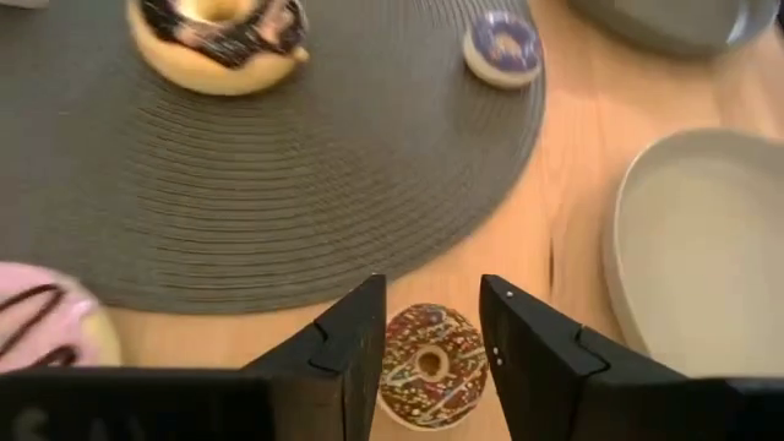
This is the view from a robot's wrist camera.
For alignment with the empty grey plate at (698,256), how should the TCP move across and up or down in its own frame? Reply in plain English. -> Move the gripper 165 millimetres right and 39 millimetres down.
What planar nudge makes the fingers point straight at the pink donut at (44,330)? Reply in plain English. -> Slide 129 millimetres left and 23 millimetres down.
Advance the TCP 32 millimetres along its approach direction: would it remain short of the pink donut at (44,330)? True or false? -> false
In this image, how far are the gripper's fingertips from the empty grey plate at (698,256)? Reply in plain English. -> It measures 203 millimetres.
